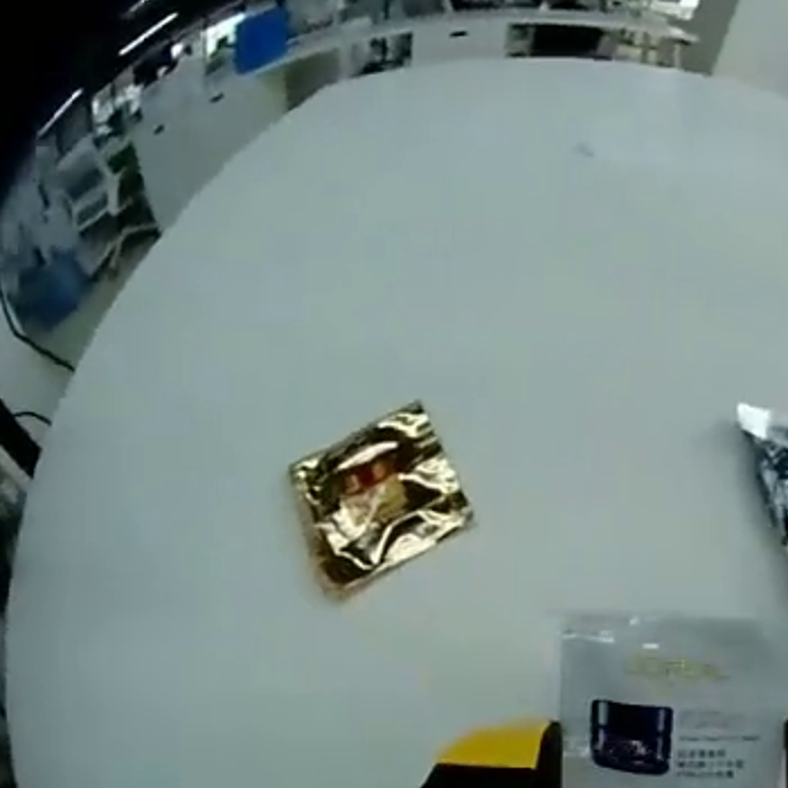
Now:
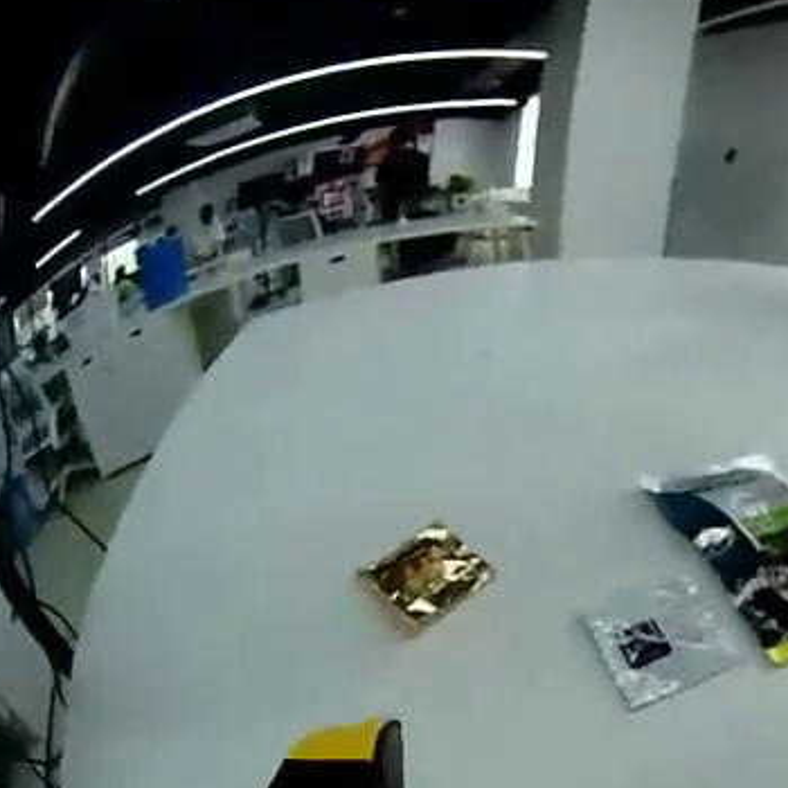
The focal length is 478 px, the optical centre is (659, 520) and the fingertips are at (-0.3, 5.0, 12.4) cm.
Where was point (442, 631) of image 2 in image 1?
[376, 597]
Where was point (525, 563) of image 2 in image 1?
[521, 510]
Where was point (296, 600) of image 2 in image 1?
[219, 498]
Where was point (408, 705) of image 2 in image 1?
[300, 709]
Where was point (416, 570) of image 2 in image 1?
[364, 483]
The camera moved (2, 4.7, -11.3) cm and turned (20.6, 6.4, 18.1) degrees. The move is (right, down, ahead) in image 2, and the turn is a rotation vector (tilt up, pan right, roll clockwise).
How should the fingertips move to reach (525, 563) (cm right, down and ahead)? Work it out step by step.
Same point in image 1: (521, 510)
Lens distortion: small
Without the rotation = (521, 510) rotated by (-20.6, -6.4, -18.1) degrees = (481, 749)
Disparity in y = 749 - 563 = 186 px
Pixels from centre = 749 - 520 = 229 px
Depth = (focal length * move down - pixels from centre * move ahead) / disparity = (478 * 4.7 - 229 * (-11.3)) / 186 = (2246.6 - (-2587.7)) / 186 = 4834.3 / 186 = 26.0 cm
Right of the camera: about -7.5 cm
Down from the camera: about 2.4 cm
Offset = (right, down, depth) - fingertips = (-7.5, 2.4, 26.0) - (-0.3, 5.0, 12.4) = (-7.2, -2.6, 13.6) cm
Would closing now pinch that exact spot? no
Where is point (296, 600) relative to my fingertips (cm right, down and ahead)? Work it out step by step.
Same point in image 1: (219, 498)
Lens distortion: too large to triangulate
Depth: about 21.1 cm
Right of the camera: about -20.8 cm
Down from the camera: about 4.5 cm
Offset = (right, down, depth) - fingertips = (-20.8, 4.5, 21.1) - (-0.3, 5.0, 12.4) = (-20.5, -0.5, 8.7) cm
Would closing now pinch that exact spot? no
